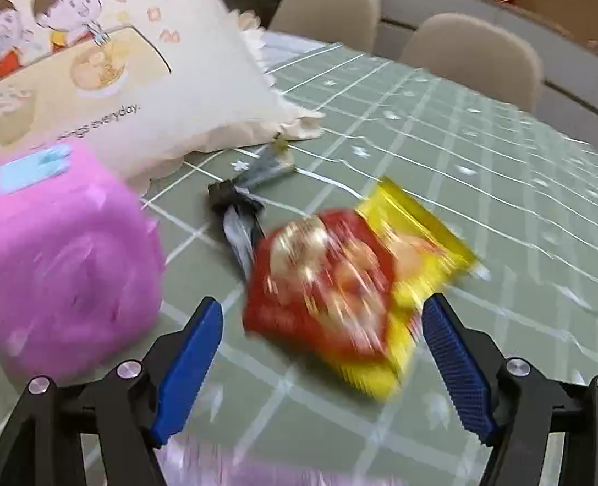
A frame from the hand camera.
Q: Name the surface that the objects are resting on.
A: A table with a green cloth
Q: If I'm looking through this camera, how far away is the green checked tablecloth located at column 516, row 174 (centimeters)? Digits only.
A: 30.1
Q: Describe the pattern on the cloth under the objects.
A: It has a grid of pale lines on green, with small flowers here and there.
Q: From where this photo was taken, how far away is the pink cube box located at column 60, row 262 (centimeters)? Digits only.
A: 9.5
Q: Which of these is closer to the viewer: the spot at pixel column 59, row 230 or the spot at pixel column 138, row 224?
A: spot at pixel column 59, row 230
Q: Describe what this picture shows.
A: Two gripper fingers with blue pads reach toward a red packet and a yellow packet on a green cloth, with a pink object and a printed cream-colored bag or cushion to the left and chairs in the background.
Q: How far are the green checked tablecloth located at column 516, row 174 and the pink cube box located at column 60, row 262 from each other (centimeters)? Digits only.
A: 38.3
